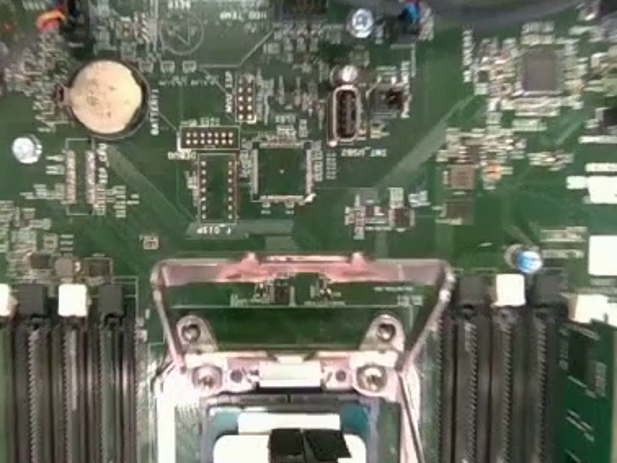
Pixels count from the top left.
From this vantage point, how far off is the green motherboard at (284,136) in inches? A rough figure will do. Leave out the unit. 7
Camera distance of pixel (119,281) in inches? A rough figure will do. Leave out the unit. 7
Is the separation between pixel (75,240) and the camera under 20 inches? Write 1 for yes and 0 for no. 1
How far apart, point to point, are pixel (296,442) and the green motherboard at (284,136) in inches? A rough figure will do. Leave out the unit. 3
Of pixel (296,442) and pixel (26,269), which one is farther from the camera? pixel (26,269)
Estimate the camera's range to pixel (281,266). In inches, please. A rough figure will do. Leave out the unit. 7
